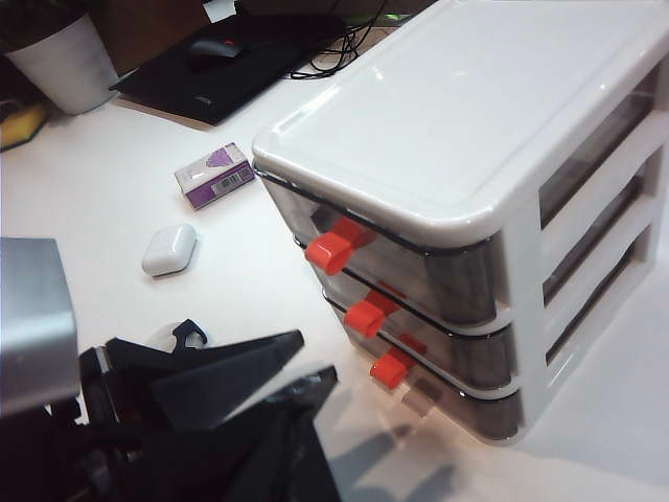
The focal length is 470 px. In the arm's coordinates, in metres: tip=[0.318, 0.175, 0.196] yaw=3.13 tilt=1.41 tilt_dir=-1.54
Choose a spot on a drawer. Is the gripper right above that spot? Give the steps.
Drawer: pixel (450, 284)
Where the gripper would land: below the image
Offset right in the image ~ 0.037 m
Offset up in the image ~ 0.069 m
Image right, in the arm's axes = (cos(yaw), sin(yaw)) = (cos(3.13), sin(3.13)) = (-1.000, 0.012)
Image up, in the arm's axes = (-sin(yaw), cos(yaw)) = (-0.012, -1.000)
Move = offset right * image right + offset up * image up = 0.037 * (-1.000, 0.012) + 0.069 * (-0.012, -1.000) = (-0.038, -0.069) m
New position = tip + move = (0.318, 0.175) + (-0.038, -0.069) = (0.280, 0.106) m
Distance to move = sqrt((-0.038)**2 + (-0.069)**2) = 0.079 m
Lined up (within 0.02 m)? 0.079 >= 0.02, so no
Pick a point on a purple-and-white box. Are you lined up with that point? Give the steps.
Purple-and-white box: pixel (220, 173)
Where the gripper would land: below the image
Offset right in the image ~ -0.166 m
Offset up in the image ~ 0.379 m
Image right, in the arm's axes = (cos(yaw), sin(yaw)) = (cos(3.13), sin(3.13)) = (-1.000, 0.012)
Image up, in the arm's axes = (-sin(yaw), cos(yaw)) = (-0.012, -1.000)
Move = offset right * image right + offset up * image up = -0.166 * (-1.000, 0.012) + 0.379 * (-0.012, -1.000) = (0.161, -0.381) m
New position = tip + move = (0.318, 0.175) + (0.161, -0.381) = (0.479, -0.206) m
Distance to move = sqrt(0.161**2 + (-0.381)**2) = 0.414 m
Lined up (within 0.02 m)? 0.414 >= 0.02, so no
